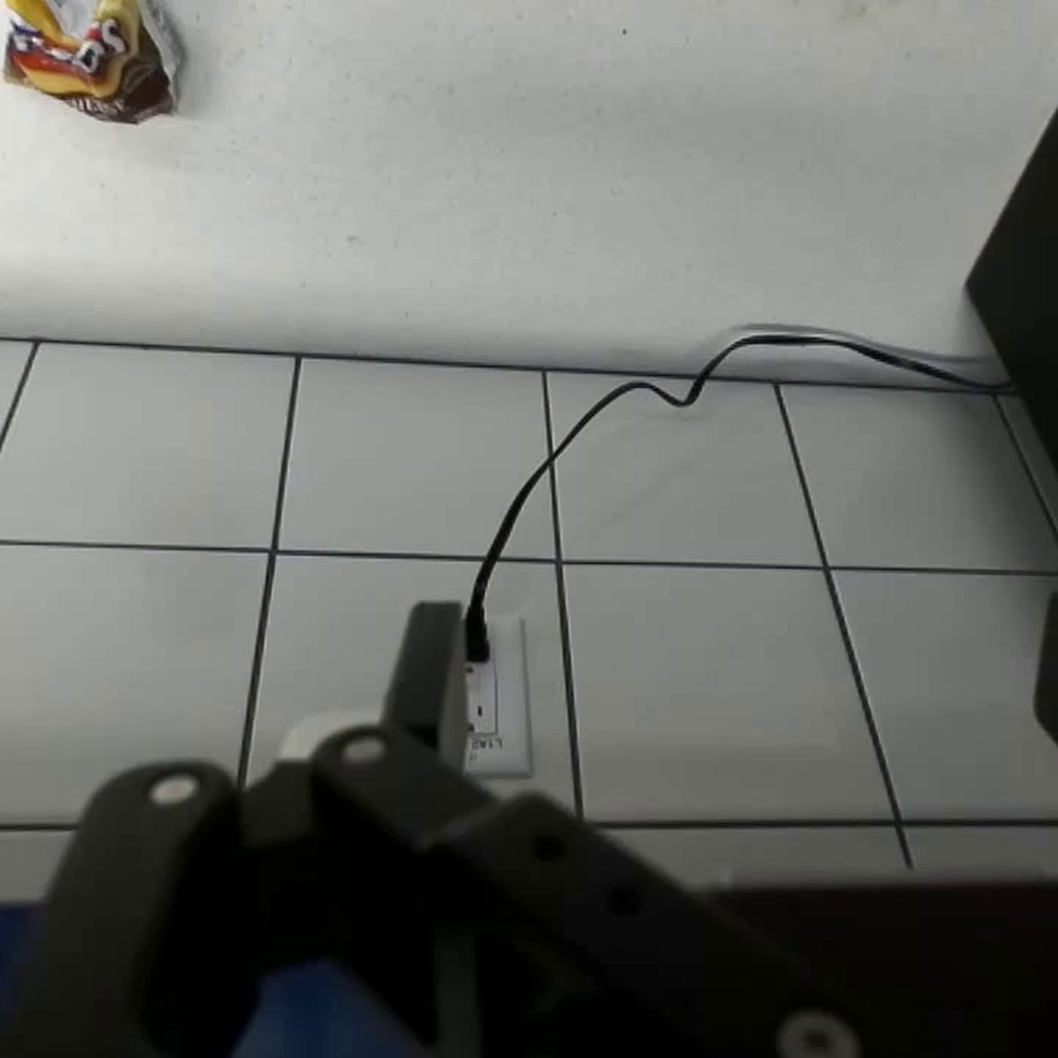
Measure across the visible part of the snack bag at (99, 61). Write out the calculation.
Real size ≈ 9.7 cm
Edges: (5, 61), (178, 61)
Size in the image = 178 − 5 = 173 px
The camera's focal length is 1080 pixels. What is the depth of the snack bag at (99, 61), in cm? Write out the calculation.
Distance from the camera = focal length × real size ÷ size in the image = 1080 × 9.7 ÷ 173 = 60.6 cm
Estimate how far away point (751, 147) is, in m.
0.75
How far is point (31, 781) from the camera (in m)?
0.61
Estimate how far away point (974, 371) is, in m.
0.93
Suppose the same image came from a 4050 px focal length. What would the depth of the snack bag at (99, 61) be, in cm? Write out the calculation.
Distance from the camera = focal length × real size ÷ size in the image = 4050 × 9.7 ÷ 173 = 227.1 cm
